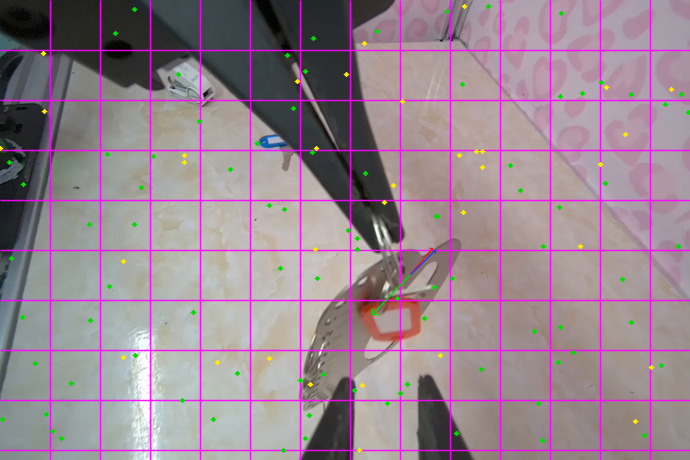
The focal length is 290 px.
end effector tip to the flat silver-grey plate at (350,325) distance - 3.1 cm
